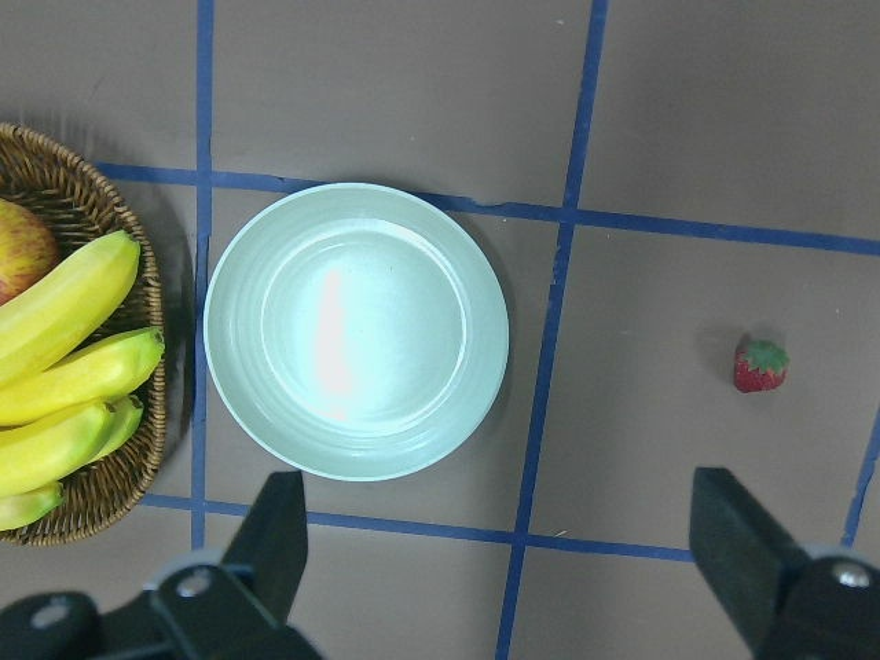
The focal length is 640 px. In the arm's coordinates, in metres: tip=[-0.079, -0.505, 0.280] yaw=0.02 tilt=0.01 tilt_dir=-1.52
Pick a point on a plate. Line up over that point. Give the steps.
Plate: pixel (355, 312)
Going straight down, the gripper lands at: (477, 301)
Offset right in the image: about -0.081 m
Offset up in the image: about -0.007 m
Image right, in the arm's axes = (cos(yaw), sin(yaw)) = (cos(0.02), sin(0.02)) = (1.000, 0.020)
Image up, in the arm's axes = (-sin(yaw), cos(yaw)) = (-0.020, 1.000)
Move = offset right * image right + offset up * image up = -0.081 * (1.000, 0.020) + (-0.007) * (-0.020, 1.000) = (-0.081, -0.009) m
Target = tip + move = (-0.079, -0.505) + (-0.081, -0.009) = (-0.160, -0.514) m
Distance to move = sqrt((-0.081)^2 + (-0.009)^2) = 0.081 m
Lined up before the move (within 0.02 m)? 0.081 >= 0.02, so no
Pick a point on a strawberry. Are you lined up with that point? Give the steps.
Strawberry: pixel (762, 363)
Going straight down, the gripper lands at: (477, 301)
Offset right in the image: about 0.182 m
Offset up in the image: about -0.041 m
Image right, in the arm's axes = (cos(yaw), sin(yaw)) = (cos(0.02), sin(0.02)) = (1.000, 0.020)
Image up, in the arm's axes = (-sin(yaw), cos(yaw)) = (-0.020, 1.000)
Move = offset right * image right + offset up * image up = 0.182 * (1.000, 0.020) + (-0.041) * (-0.020, 1.000) = (0.183, -0.037) m
Target = tip + move = (-0.079, -0.505) + (0.183, -0.037) = (0.104, -0.542) m
Distance to move = sqrt(0.183^2 + (-0.037)^2) = 0.187 m
Lined up (within 0.02 m)? 0.187 >= 0.02, so no
